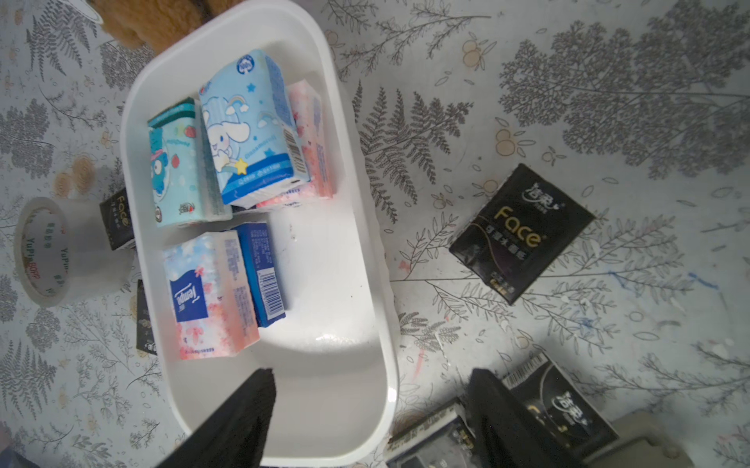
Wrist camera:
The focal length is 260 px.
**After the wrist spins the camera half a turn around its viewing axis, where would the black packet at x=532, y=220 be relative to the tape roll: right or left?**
left

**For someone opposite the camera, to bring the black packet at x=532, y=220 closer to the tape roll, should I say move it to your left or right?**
right

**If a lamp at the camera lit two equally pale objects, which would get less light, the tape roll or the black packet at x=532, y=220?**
the tape roll

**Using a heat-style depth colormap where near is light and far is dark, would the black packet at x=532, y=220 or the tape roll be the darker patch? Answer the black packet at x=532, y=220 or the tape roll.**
the tape roll

